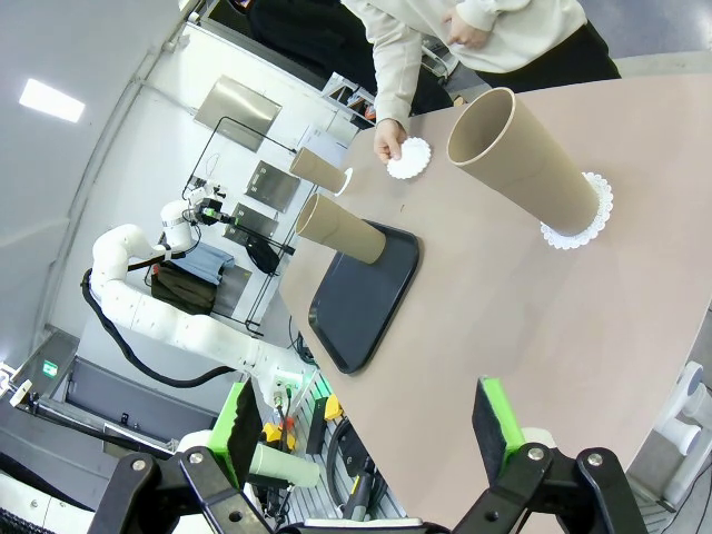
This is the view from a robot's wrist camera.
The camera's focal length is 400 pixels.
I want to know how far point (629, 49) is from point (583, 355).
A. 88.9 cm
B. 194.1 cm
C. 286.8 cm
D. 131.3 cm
B
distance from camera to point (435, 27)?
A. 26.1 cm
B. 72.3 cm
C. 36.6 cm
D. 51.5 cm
B
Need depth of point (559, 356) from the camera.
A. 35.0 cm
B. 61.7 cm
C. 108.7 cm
A
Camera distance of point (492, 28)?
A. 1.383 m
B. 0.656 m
B
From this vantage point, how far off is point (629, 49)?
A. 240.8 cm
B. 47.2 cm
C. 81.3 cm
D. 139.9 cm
D
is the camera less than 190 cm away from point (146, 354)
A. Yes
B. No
B
